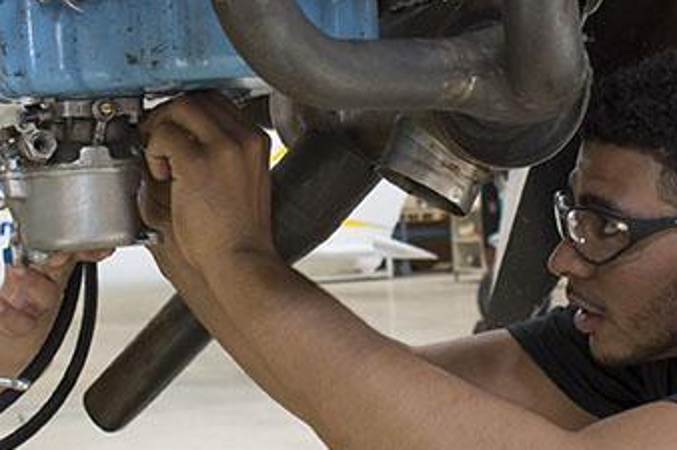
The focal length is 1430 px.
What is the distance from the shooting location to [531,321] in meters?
1.66

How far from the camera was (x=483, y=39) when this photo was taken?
3.06ft

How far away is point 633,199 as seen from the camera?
1287 millimetres

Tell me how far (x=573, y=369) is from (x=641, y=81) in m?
0.38

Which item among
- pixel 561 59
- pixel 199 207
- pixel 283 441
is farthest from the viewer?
pixel 283 441

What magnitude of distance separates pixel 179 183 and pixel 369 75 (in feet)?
0.86

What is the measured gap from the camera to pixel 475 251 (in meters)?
11.4

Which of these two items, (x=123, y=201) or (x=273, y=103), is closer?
(x=123, y=201)

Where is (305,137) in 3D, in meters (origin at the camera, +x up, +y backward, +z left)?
(0.08, -1.23, 0.03)

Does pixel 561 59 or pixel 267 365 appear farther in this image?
pixel 267 365

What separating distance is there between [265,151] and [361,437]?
237 mm

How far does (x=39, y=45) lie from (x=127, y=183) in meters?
0.13

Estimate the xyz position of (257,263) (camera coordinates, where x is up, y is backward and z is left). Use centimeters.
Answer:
(-3, -112, 6)

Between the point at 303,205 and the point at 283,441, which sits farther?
the point at 283,441

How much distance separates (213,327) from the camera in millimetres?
1181

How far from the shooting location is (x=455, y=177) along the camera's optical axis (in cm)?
115

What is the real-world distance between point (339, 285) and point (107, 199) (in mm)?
9581

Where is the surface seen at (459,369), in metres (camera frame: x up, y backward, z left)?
(-0.16, -1.60, -0.14)

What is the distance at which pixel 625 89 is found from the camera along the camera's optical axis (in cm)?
133

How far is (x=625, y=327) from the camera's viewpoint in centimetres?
131

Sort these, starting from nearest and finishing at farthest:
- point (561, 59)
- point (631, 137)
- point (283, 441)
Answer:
point (561, 59), point (631, 137), point (283, 441)

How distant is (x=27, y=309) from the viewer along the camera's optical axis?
142 cm

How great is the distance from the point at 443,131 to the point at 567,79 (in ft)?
0.61
